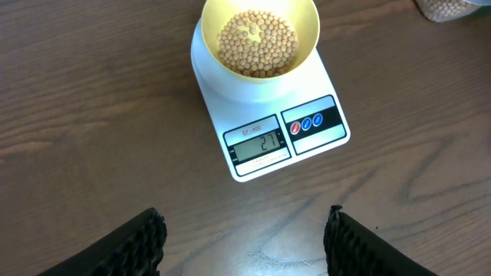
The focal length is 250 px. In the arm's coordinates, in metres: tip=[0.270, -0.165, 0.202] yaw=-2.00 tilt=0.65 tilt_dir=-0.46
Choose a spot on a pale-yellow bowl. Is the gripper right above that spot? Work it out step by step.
Pale-yellow bowl: at (215, 14)
Spot straight below the gripper: (241, 199)
Offset right in the picture ≈ -0.030 m
Offset up in the picture ≈ 0.193 m
Picture right, in the arm's axes = (cos(yaw), sin(yaw)) = (cos(-2.00), sin(-2.00)) = (-0.416, -0.909)
Picture up, in the arm's axes = (-sin(yaw), cos(yaw)) = (0.909, -0.416)
Move = offset right * picture right + offset up * picture up = -0.030 * (-0.416, -0.909) + 0.193 * (0.909, -0.416) = (0.188, -0.053) m
Target = tip + move = (0.270, -0.165) + (0.188, -0.053) = (0.458, -0.218) m
Distance to move = sqrt(0.188^2 + (-0.053)^2) = 0.195 m
Lined up (within 0.02 m)? 0.195 >= 0.02, so no
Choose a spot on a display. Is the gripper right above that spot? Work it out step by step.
Display: at (265, 142)
Spot straight below the gripper: (241, 199)
Offset right in the picture ≈ 0.026 m
Offset up in the picture ≈ 0.067 m
Picture right, in the arm's axes = (cos(yaw), sin(yaw)) = (cos(-2.00), sin(-2.00)) = (-0.416, -0.909)
Picture up, in the arm's axes = (-sin(yaw), cos(yaw)) = (0.909, -0.416)
Move = offset right * picture right + offset up * picture up = 0.026 * (-0.416, -0.909) + 0.067 * (0.909, -0.416) = (0.050, -0.052) m
Target = tip + move = (0.270, -0.165) + (0.050, -0.052) = (0.320, -0.217) m
Distance to move = sqrt(0.050^2 + (-0.052)^2) = 0.072 m
Lined up (within 0.02 m)? 0.072 >= 0.02, so no
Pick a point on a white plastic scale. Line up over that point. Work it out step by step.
White plastic scale: at (278, 119)
Spot straight below the gripper: (241, 199)
Offset right in the picture ≈ 0.043 m
Offset up in the picture ≈ 0.094 m
Picture right, in the arm's axes = (cos(yaw), sin(yaw)) = (cos(-2.00), sin(-2.00)) = (-0.416, -0.909)
Picture up, in the arm's axes = (-sin(yaw), cos(yaw)) = (0.909, -0.416)
Move = offset right * picture right + offset up * picture up = 0.043 * (-0.416, -0.909) + 0.094 * (0.909, -0.416) = (0.068, -0.078) m
Target = tip + move = (0.270, -0.165) + (0.068, -0.078) = (0.338, -0.243) m
Distance to move = sqrt(0.068^2 + (-0.078)^2) = 0.103 m
Lined up to begin with (within 0.02 m)? 0.103 >= 0.02, so no
